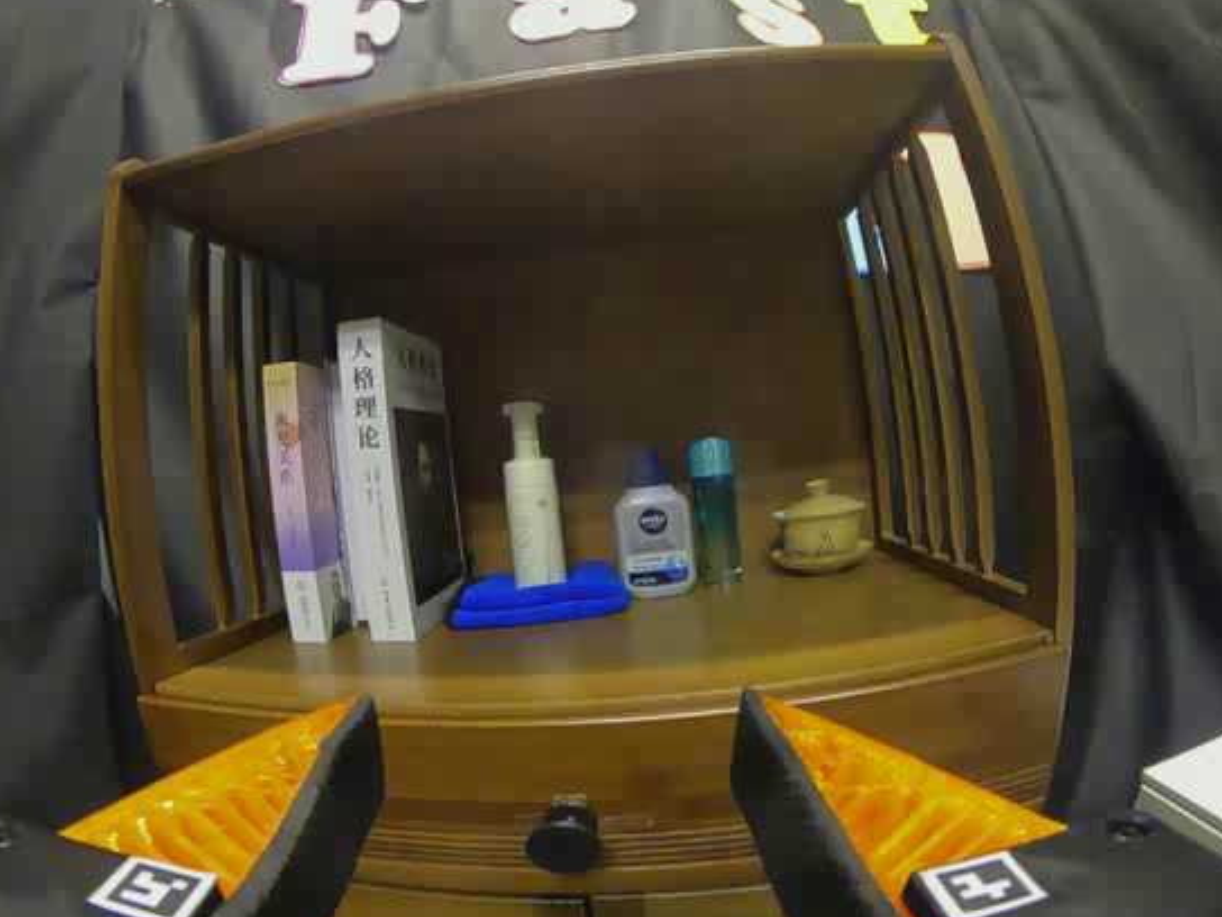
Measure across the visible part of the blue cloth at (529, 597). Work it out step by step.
True span ≈ 12.5 cm
Edge pixels: (455, 607), (622, 585)
Span in pixels = sqrt((622 - 455)^2 + (607 - 585)^2) = 168 px
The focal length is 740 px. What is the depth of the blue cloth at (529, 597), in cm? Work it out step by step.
Depth = focal length * true span / span in pixels = 740 * 12.5 / 168 = 55.1 cm
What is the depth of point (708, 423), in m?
0.696
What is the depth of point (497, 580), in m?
0.586
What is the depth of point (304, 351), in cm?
66.1
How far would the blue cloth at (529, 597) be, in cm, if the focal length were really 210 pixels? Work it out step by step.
Depth = focal length * true span / span in pixels = 210 * 12.5 / 168 = 15.6 cm
